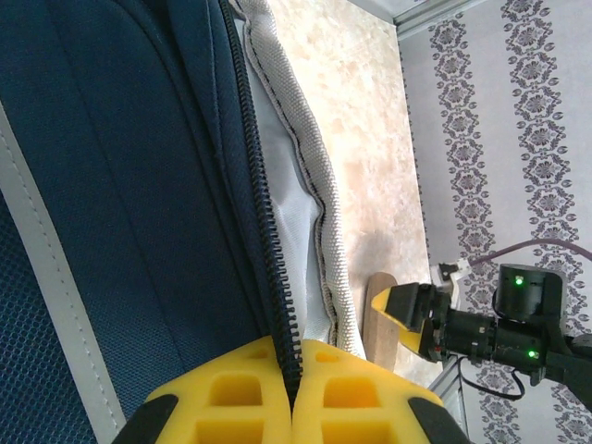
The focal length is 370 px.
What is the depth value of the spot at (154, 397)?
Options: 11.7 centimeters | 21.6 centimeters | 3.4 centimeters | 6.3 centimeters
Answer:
6.3 centimeters
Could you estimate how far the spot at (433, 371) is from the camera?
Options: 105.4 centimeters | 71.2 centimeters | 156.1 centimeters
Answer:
71.2 centimeters
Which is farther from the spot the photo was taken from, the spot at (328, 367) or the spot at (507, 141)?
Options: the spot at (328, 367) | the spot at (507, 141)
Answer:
the spot at (507, 141)
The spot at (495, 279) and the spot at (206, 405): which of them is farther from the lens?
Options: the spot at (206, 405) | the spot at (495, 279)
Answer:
the spot at (495, 279)
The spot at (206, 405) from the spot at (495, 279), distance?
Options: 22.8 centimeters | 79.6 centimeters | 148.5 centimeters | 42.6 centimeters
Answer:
79.6 centimeters
